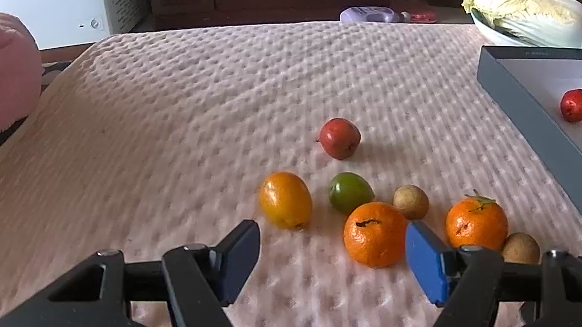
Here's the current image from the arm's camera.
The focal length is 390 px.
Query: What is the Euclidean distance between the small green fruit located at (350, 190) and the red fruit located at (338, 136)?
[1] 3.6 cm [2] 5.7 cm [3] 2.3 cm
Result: 2
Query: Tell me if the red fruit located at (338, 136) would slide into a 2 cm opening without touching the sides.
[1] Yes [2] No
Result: 2
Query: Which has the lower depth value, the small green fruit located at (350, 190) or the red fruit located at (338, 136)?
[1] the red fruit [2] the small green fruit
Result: 2
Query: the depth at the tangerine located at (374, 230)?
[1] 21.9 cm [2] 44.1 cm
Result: 1
